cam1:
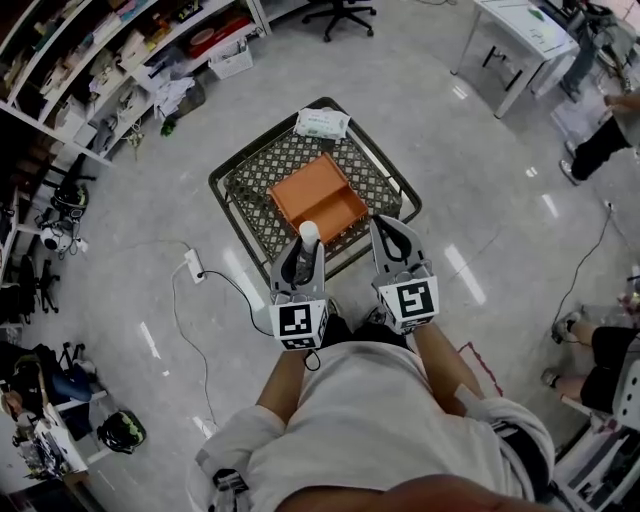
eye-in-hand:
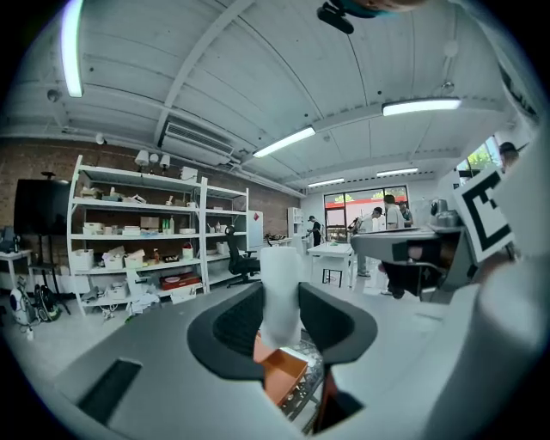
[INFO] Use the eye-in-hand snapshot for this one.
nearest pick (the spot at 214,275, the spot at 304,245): the spot at 214,275
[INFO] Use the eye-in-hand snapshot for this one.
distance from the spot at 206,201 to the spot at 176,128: 1.57 metres
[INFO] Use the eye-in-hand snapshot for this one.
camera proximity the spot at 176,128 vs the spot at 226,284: the spot at 176,128
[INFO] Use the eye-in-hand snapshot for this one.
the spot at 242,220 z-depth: 2.85 metres
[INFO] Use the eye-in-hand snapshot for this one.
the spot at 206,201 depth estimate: 2.68 metres
